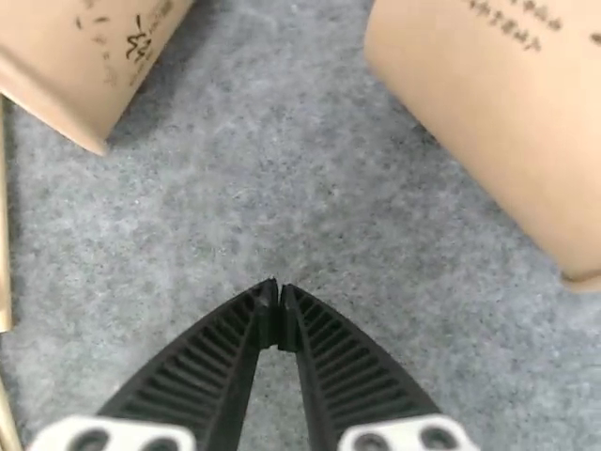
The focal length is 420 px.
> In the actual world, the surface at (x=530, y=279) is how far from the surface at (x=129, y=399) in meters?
0.121 m.
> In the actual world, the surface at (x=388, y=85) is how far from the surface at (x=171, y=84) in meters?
0.079 m.
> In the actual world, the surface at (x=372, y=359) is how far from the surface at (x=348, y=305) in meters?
0.046 m.
